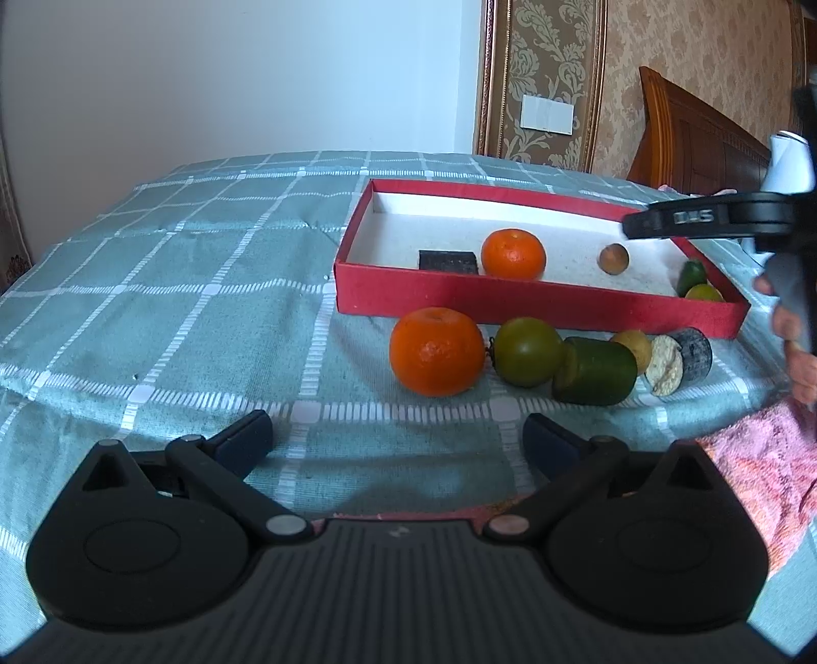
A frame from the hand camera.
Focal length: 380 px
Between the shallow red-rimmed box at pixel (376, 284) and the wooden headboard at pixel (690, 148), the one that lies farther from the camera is the wooden headboard.
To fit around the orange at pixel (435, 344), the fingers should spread 1.7 inches.
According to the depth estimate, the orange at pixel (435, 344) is 6.2 inches from the camera.
